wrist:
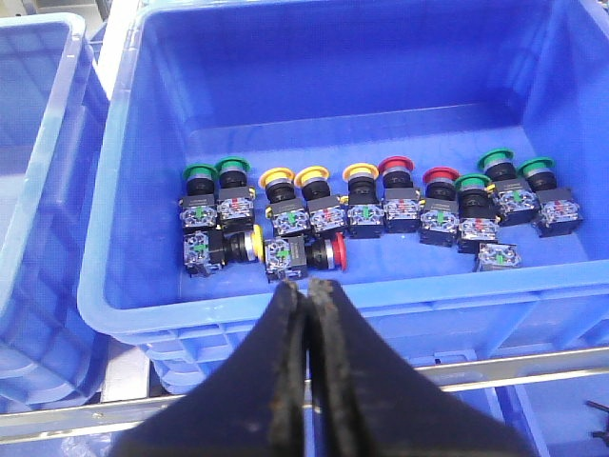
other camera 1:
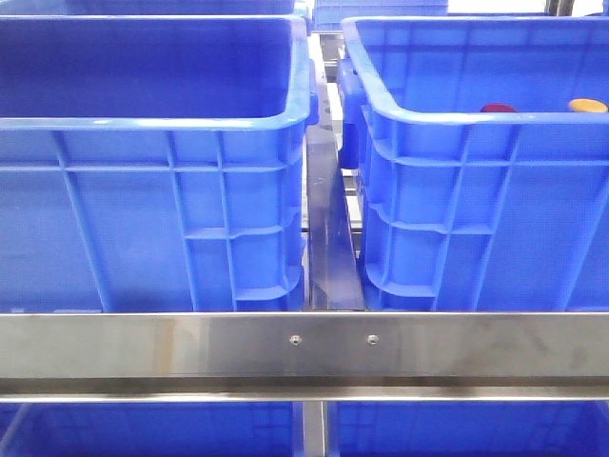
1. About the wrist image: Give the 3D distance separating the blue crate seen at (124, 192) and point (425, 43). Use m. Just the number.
0.349
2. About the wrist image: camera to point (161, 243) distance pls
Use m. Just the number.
0.405
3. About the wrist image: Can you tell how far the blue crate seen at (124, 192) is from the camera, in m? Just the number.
0.335
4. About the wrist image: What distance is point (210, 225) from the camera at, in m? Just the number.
0.456
